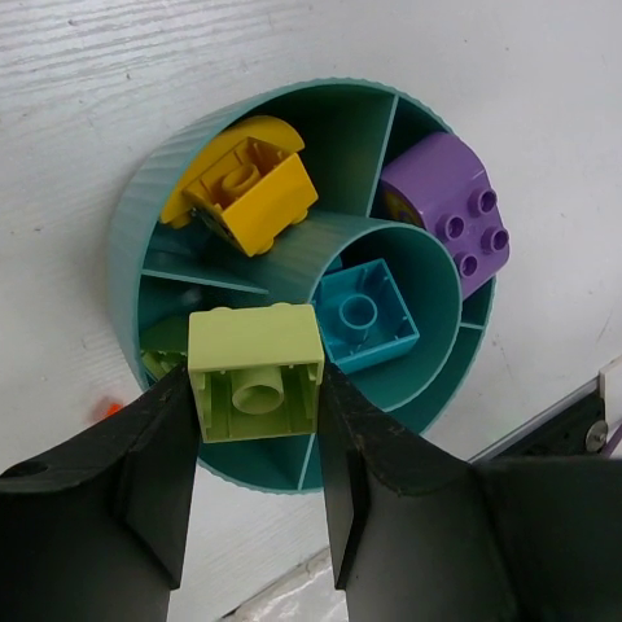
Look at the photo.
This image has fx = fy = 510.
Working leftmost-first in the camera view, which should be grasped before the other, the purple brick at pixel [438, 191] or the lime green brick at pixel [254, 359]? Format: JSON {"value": "the lime green brick"}
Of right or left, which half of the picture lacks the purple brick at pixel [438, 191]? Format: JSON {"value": "left"}
